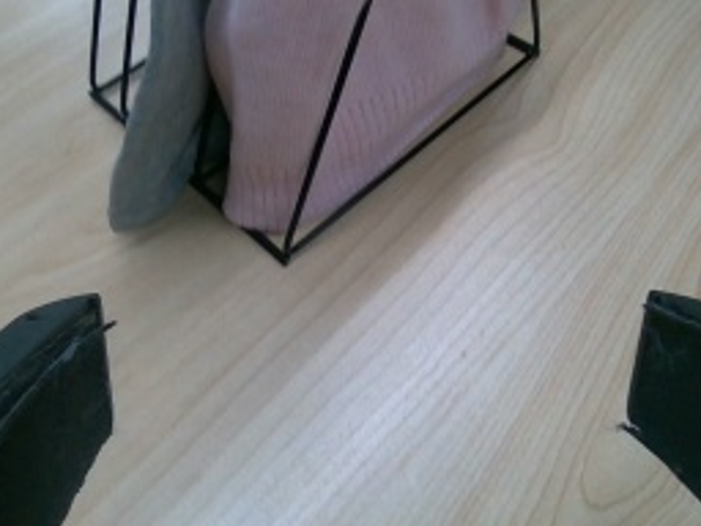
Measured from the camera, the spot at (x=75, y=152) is 298 millimeters away.
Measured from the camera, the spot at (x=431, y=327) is 245 millimeters away.
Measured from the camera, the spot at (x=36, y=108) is 316 millimeters away.
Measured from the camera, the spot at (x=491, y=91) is 321 millimeters away.
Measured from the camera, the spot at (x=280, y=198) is 248 millimeters away.
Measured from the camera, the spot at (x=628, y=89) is 323 millimeters away.
